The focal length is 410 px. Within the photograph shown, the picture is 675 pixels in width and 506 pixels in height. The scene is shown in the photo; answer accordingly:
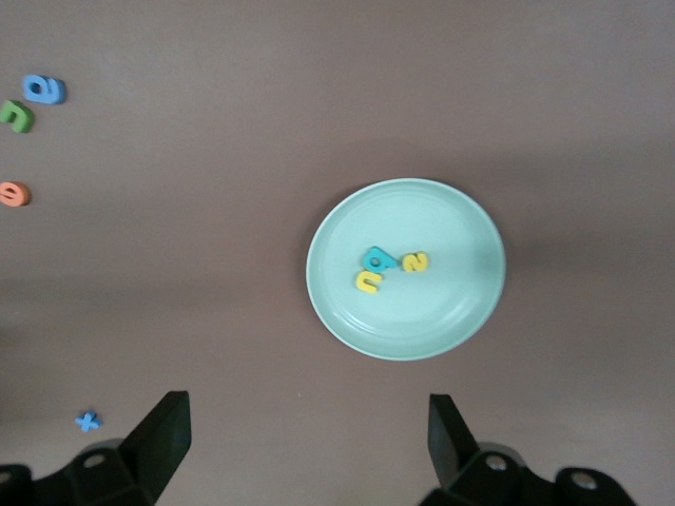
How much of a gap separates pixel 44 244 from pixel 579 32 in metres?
0.571

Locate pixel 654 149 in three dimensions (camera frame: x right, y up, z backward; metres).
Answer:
(0.298, 0.100, -0.384)

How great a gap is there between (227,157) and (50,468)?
51.2 cm

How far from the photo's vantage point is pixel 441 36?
0.359 m

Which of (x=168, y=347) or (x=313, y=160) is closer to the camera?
(x=313, y=160)

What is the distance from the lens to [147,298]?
0.462 metres

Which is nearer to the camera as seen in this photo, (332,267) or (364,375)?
(332,267)

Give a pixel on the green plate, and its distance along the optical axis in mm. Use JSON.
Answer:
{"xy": [443, 306], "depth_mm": 444}

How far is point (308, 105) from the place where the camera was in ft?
1.259

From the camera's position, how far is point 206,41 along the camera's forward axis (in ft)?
1.208

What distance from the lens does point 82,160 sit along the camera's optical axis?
0.410 m

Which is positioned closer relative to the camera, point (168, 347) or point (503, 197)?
point (503, 197)

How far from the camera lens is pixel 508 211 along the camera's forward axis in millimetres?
410

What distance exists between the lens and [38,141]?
0.405 m

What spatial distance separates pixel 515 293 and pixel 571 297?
61mm

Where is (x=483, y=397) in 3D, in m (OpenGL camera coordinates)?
(0.173, -0.173, -0.489)

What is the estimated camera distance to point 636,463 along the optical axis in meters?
0.513

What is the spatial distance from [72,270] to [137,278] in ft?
0.244
